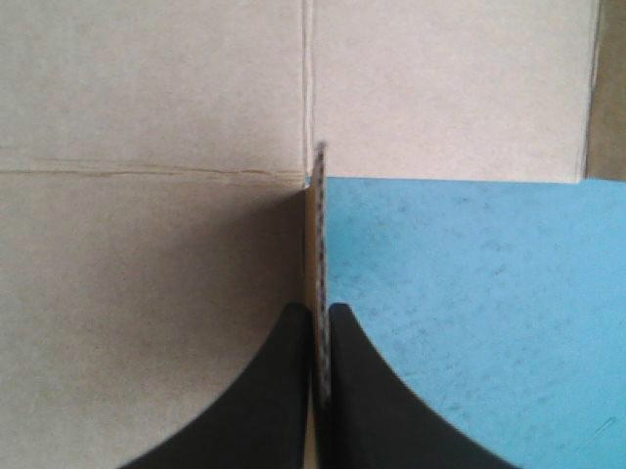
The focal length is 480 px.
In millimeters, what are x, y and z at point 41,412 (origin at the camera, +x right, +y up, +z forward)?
(-92, -69, 167)

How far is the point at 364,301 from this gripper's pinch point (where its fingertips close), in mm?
62

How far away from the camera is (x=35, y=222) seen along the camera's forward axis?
15.7 centimetres

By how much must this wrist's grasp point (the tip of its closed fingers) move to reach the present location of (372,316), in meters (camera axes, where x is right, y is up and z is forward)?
(0.022, -0.007, 0.060)

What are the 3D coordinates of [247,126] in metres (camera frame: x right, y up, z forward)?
(-0.022, 0.029, 0.164)

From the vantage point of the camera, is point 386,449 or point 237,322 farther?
point 237,322

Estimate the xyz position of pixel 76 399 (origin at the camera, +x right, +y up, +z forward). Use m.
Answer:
(-0.081, -0.065, 0.168)

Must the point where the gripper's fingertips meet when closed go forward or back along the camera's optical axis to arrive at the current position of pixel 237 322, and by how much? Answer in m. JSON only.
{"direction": "forward", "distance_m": 0.051}

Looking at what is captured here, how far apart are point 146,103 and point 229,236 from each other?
5.2 cm

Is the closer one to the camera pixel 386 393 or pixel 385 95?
pixel 386 393

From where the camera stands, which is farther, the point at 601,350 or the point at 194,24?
the point at 601,350

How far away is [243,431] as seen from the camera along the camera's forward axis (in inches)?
2.67

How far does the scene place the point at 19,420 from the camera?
16.6 centimetres

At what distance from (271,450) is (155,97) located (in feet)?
0.41

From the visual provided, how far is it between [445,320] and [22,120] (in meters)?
0.16

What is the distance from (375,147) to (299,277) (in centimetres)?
5.4

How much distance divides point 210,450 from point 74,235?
0.12 m

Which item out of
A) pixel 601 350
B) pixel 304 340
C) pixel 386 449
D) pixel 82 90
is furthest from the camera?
pixel 601 350

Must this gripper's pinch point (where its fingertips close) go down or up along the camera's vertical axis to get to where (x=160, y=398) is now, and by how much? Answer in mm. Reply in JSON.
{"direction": "down", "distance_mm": 34}

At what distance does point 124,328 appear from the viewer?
0.17 m

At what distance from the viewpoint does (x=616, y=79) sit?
0.17 metres

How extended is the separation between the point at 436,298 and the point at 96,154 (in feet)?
0.43

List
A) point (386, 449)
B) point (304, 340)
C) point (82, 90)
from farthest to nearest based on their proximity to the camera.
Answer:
point (82, 90) > point (304, 340) > point (386, 449)

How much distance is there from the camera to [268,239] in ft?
0.56

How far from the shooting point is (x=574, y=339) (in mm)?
199

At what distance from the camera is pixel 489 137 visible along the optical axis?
17.9 cm

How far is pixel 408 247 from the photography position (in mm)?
181
